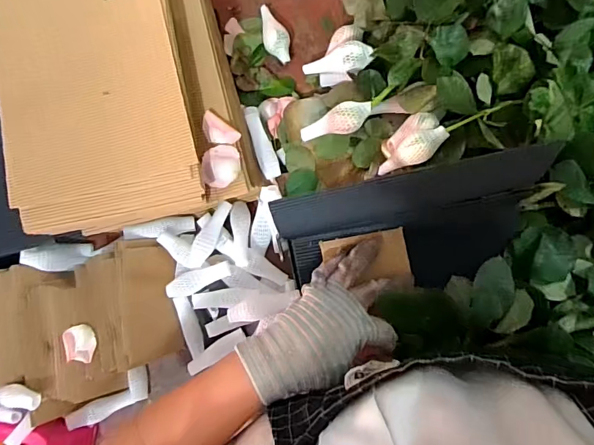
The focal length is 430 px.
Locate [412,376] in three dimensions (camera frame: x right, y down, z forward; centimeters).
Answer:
(7.7, 10.4, 30.0)

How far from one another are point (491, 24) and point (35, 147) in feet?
1.685

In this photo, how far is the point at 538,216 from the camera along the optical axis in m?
0.425

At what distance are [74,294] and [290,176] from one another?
1.021 ft

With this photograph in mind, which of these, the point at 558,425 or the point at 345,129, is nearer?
the point at 558,425

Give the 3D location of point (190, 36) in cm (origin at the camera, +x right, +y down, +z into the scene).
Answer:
(-12.6, -21.9, 49.7)

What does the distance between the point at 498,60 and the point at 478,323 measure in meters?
0.279

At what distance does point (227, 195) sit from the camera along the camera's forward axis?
0.493 metres

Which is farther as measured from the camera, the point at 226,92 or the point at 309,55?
the point at 309,55

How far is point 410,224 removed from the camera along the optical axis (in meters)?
0.427

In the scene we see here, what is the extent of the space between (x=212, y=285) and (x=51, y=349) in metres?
0.212

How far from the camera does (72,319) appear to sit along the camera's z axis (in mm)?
510

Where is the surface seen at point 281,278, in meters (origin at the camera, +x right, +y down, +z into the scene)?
(-0.021, 0.071, 0.548)

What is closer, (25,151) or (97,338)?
(25,151)

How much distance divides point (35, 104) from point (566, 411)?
1.777 feet

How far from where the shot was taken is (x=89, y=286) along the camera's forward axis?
51.7 centimetres

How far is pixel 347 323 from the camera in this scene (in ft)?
1.164

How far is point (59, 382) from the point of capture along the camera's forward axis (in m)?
0.507

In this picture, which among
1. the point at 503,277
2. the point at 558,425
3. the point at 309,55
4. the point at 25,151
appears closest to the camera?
the point at 558,425

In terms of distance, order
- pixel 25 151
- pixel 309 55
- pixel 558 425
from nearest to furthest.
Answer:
pixel 558 425 → pixel 25 151 → pixel 309 55

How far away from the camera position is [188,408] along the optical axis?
0.351 metres

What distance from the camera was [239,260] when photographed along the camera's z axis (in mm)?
519

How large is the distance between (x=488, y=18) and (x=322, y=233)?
293mm
